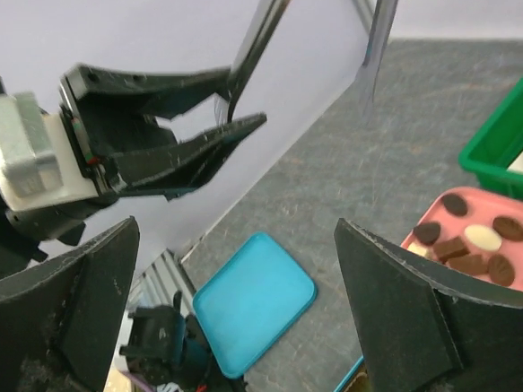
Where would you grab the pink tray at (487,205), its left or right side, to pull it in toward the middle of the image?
left
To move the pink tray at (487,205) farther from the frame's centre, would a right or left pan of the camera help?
left
